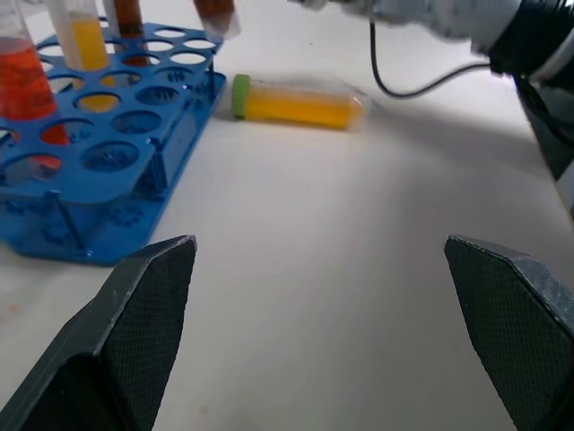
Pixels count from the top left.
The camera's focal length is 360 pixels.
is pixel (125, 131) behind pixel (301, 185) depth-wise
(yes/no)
no
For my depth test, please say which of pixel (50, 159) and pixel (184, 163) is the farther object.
pixel (184, 163)
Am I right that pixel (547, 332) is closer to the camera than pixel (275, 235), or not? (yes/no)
yes
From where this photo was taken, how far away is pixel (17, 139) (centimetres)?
19.2
